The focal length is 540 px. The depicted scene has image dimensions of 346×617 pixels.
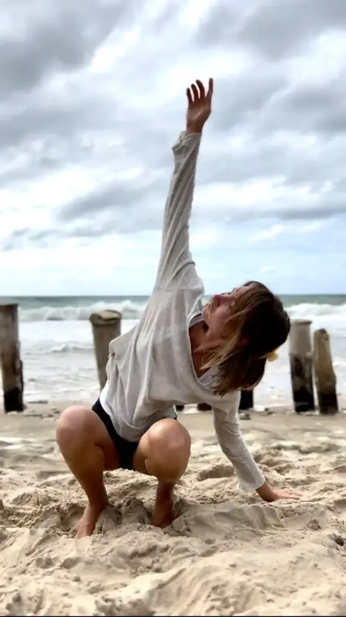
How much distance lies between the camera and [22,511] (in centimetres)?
243

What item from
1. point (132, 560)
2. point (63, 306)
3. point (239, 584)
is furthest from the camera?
point (63, 306)

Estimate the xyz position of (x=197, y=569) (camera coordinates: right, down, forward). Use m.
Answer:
(0.07, 0.78, 1.62)

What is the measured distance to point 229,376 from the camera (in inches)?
84.2

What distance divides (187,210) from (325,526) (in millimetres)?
1429

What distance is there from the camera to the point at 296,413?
17.1 feet

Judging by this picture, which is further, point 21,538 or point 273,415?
point 273,415

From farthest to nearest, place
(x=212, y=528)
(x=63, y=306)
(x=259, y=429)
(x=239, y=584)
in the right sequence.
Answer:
(x=63, y=306)
(x=259, y=429)
(x=212, y=528)
(x=239, y=584)

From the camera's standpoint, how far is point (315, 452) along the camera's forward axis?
3.71m

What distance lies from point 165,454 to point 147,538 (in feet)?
1.01

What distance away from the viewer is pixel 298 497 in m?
2.50

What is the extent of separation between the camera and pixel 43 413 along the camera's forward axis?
5.33m

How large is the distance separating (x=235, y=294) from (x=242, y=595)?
108 centimetres

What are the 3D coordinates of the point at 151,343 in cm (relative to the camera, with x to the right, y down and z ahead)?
(-9, 15, 225)

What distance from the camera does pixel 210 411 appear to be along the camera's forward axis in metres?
5.23

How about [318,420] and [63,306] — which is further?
[63,306]

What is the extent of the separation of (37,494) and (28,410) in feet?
9.76

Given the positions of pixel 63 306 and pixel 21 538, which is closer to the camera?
pixel 21 538

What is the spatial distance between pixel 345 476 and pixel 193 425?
180cm

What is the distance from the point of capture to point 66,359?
934 centimetres

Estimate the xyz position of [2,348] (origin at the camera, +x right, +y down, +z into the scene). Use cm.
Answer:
(-166, 39, 527)

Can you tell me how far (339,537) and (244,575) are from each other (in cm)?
64

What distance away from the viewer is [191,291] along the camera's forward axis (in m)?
2.34
